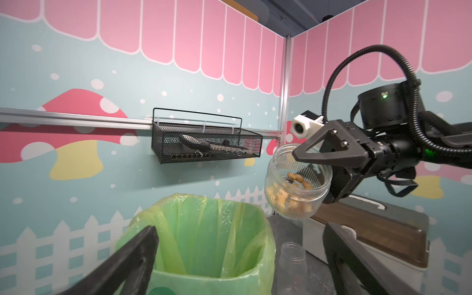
- lateral move to align with the green bag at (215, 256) (cm): 5 left
- lateral move to align with the jar at (295, 198) (cm): 7 right
- the jar at (295, 198) approach depth from the fingertips (cm): 8
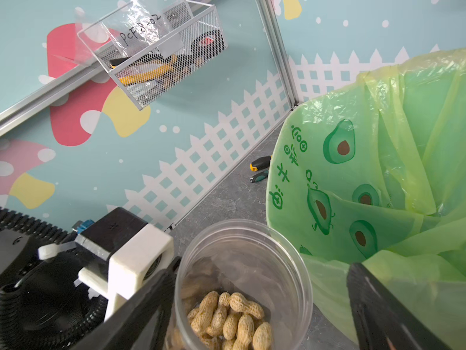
- lateral move to align with the green-bagged bin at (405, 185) (cm): 22 right
- the green-bagged bin approach depth from the fingertips (cm): 19
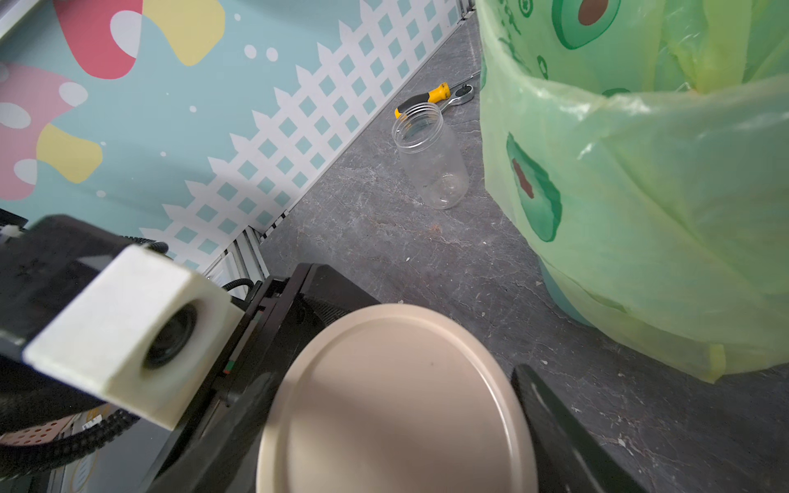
- lateral move to align with the green bag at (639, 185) (cm): 8 right
- the green bag approach depth from the fingertips (cm): 2
